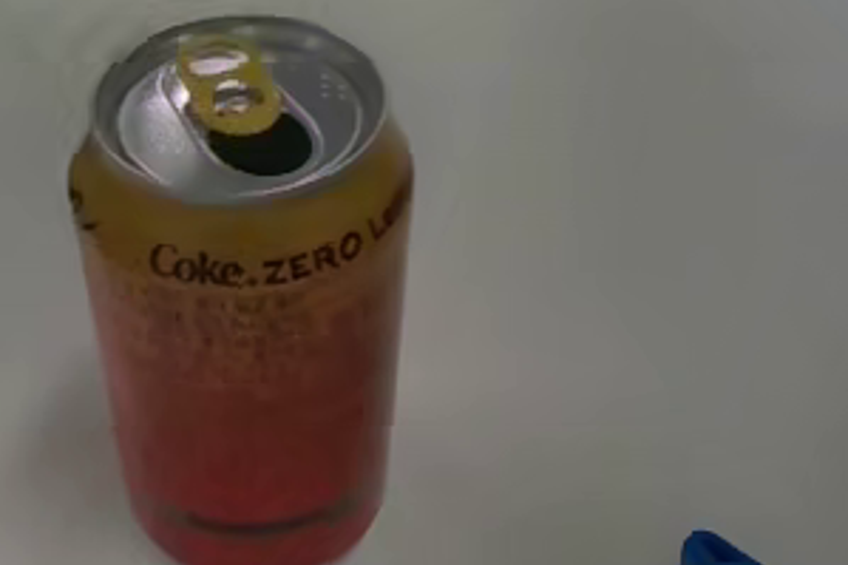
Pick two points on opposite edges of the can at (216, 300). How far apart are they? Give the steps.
True size ≈ 6.1 cm
Opposite edges: (92, 300), (401, 300)
Size in pixels = 401 - 92 = 309 px
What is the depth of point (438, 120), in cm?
40.3
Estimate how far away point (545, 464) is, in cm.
29.6
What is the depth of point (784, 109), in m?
0.40
